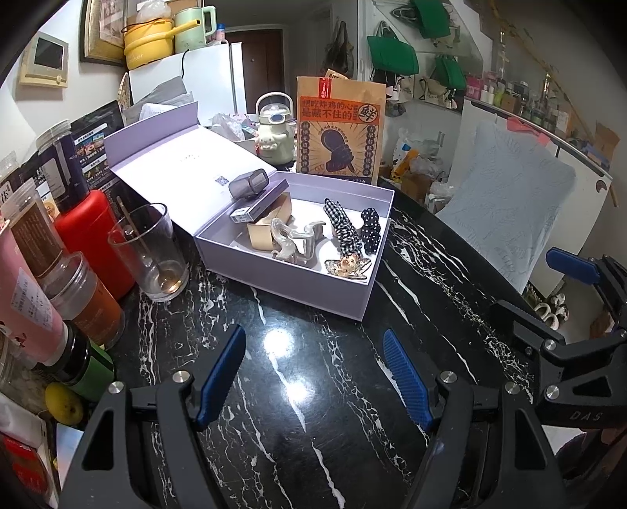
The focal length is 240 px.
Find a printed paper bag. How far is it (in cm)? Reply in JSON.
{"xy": [338, 129], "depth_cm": 36.7}
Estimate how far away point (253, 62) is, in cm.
262.8
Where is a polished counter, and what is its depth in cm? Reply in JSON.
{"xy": [297, 430], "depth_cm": 17.6}
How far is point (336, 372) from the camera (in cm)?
21.8
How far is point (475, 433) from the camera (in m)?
0.15
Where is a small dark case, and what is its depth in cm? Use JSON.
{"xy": [248, 183], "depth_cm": 31.1}
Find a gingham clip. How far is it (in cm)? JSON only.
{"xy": [345, 227], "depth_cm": 30.9}
